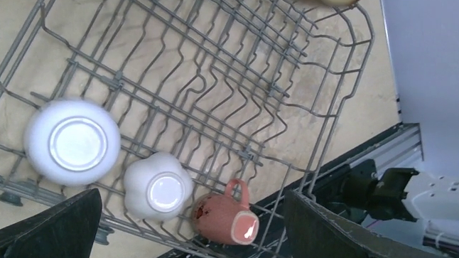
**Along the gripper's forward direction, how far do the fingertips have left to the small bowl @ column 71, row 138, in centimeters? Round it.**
14cm or so.

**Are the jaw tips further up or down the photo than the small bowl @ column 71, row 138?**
In the photo, the jaw tips appear further down.

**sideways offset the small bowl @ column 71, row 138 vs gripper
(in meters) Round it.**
From here, 0.14m left.

